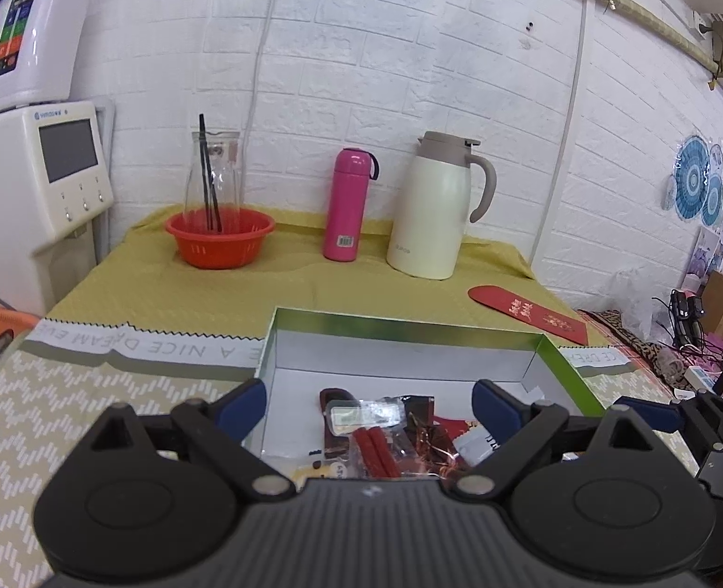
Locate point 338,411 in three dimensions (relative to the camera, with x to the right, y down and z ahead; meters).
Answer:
(-0.017, 0.086, 0.246)

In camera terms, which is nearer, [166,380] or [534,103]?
[166,380]

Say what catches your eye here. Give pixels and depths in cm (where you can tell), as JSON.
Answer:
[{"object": "red envelope", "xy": [528, 315], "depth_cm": 54.7}, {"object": "glass carafe", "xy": [224, 182]}, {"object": "cream jug", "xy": [435, 212], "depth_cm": 57.9}, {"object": "pink bottle", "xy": [348, 207], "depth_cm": 59.3}]

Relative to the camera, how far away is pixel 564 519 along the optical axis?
1.70 inches

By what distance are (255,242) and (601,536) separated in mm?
544

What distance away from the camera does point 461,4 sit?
49.8 cm

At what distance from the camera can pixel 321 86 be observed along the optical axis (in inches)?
21.81

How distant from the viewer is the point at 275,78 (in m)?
0.53

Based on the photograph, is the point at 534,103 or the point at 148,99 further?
the point at 534,103

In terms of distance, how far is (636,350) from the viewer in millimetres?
650

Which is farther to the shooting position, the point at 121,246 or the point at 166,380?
the point at 121,246

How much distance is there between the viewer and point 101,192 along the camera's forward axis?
501 millimetres

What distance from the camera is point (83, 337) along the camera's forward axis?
0.30m

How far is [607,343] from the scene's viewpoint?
0.50 metres

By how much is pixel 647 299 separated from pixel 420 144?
78.6cm

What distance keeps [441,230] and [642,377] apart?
0.43 m

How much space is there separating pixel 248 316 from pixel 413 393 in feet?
0.71

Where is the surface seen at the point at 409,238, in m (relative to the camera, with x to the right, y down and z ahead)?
(0.084, -0.099, 0.611)
